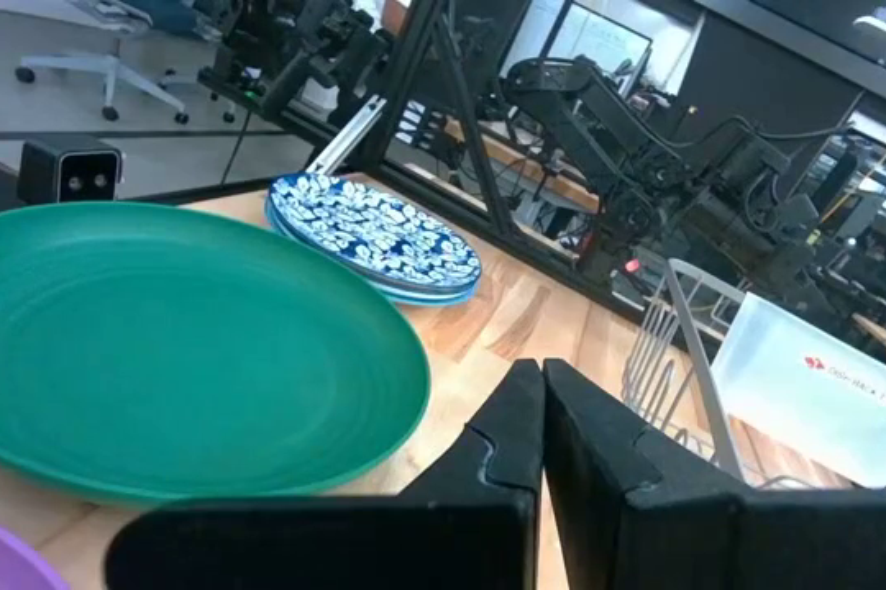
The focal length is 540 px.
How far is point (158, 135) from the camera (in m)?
2.643
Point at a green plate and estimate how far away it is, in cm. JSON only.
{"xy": [205, 366], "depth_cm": 30.0}
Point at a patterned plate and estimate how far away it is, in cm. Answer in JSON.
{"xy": [345, 215], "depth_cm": 53.0}
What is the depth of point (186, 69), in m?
3.294
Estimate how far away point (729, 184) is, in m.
0.623
